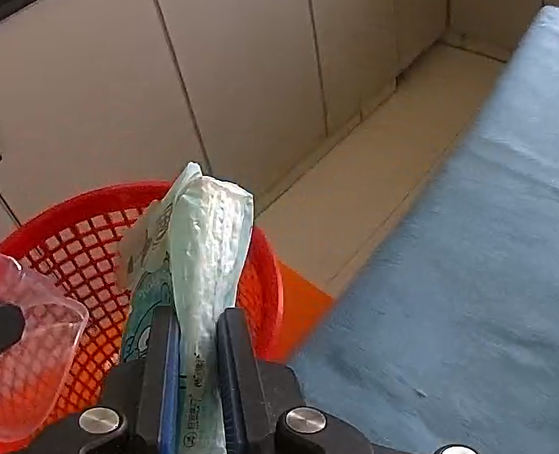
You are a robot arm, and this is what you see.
The scene depth at the tissue pack at 196,273 is 11.8 centimetres.
The camera is separated from pixel 170,230 by 12.7 centimetres.
The distance from the camera to pixel 435,144 minus the distance to pixel 248,119 comes out to 29.4 centimetres.
The distance between the lens and pixel 553,361 is 21.0 centimetres.
Pixel 6,55 appears at a camera distance of 60.5 centimetres.
